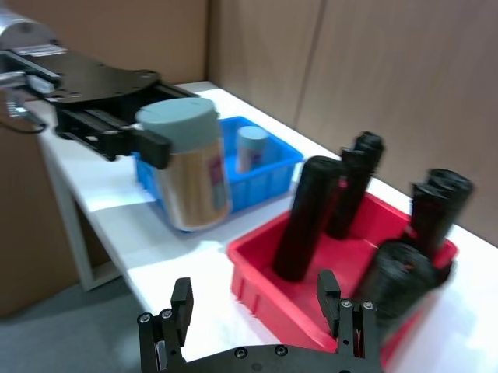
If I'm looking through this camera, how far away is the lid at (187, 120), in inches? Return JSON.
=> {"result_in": 6.8}
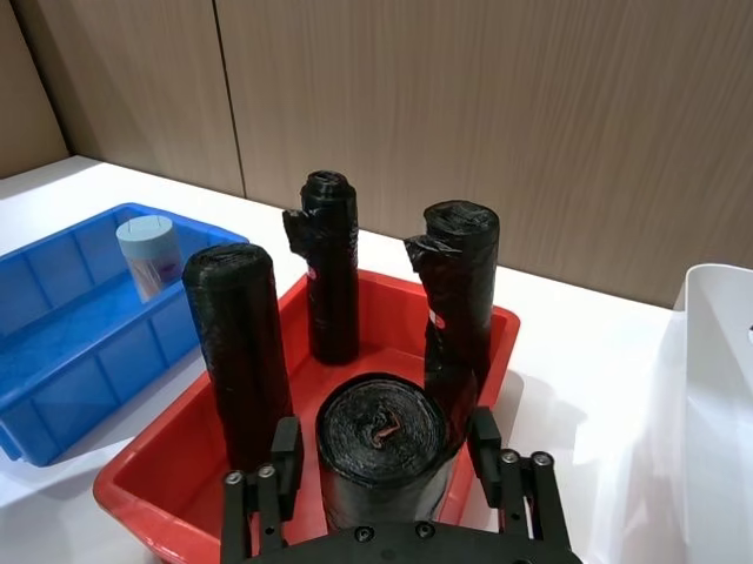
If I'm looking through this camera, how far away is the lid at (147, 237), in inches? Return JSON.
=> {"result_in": 16.1}
